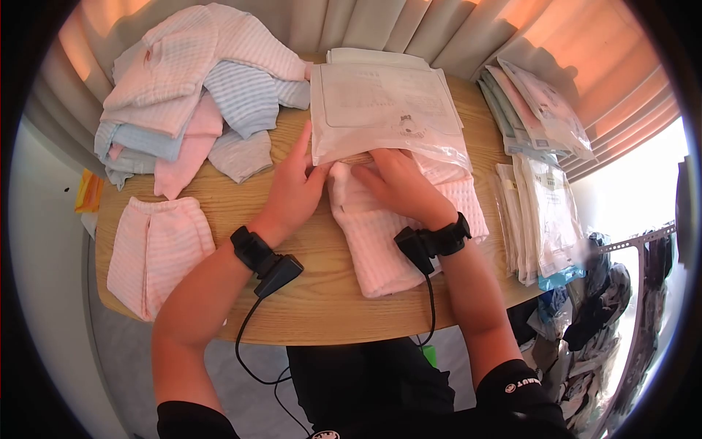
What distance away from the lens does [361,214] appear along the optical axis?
310mm

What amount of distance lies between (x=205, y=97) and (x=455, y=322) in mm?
564

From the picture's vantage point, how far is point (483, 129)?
0.46 m

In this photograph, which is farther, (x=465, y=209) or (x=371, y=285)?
(x=465, y=209)

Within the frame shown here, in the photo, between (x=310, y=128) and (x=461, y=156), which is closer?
(x=310, y=128)

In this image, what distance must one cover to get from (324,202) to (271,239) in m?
0.11

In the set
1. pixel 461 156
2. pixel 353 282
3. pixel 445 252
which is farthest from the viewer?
pixel 461 156

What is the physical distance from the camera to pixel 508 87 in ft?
1.29

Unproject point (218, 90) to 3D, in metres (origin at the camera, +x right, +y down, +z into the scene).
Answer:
(-0.214, -0.189, 0.266)

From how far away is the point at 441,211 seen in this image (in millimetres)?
267

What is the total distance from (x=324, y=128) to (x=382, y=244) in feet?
0.61

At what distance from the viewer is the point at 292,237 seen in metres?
0.31

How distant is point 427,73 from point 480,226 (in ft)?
1.07

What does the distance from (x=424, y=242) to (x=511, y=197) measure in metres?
0.26

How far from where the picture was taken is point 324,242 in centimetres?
32.3

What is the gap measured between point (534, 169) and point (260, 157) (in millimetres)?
581

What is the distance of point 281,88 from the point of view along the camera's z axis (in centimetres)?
33.8

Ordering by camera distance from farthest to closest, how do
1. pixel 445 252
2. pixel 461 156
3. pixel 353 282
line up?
pixel 461 156 > pixel 353 282 > pixel 445 252

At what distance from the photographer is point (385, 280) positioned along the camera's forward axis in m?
0.30

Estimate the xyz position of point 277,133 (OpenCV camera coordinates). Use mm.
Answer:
(-133, -134, 355)

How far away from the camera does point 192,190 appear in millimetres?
297

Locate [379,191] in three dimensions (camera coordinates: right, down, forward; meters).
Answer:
(0.032, -0.026, 0.288)
